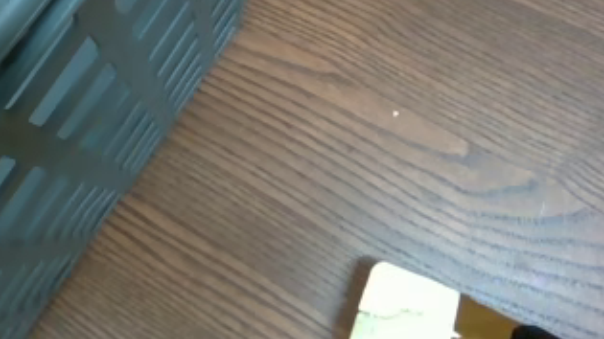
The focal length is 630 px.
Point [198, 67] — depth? about 12.3 in
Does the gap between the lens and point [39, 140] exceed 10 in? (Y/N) N
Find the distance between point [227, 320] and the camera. about 13.7 in
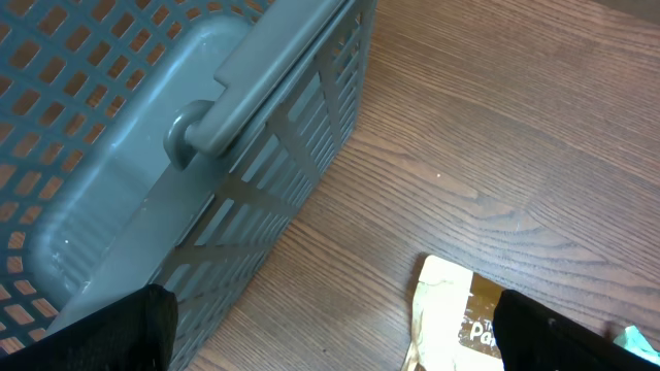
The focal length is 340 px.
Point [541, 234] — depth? about 13.0 in
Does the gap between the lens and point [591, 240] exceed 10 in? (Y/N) Y
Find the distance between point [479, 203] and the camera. about 13.6 in
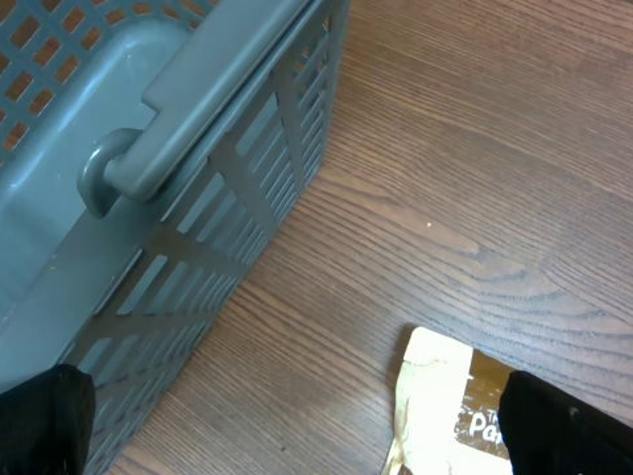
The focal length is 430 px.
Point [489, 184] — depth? about 14.4 in
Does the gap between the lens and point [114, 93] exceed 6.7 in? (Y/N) Y
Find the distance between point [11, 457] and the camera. about 2.7 in
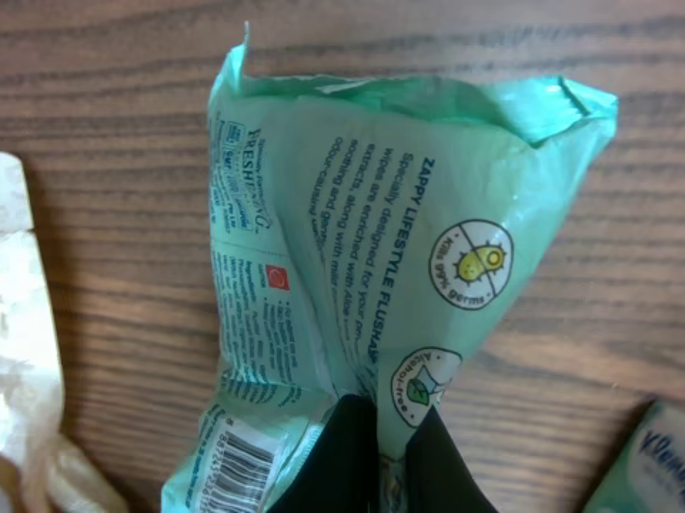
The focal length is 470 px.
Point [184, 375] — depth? about 6.4 in
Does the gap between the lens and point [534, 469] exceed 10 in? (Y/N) N
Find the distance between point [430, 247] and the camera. about 2.7 in
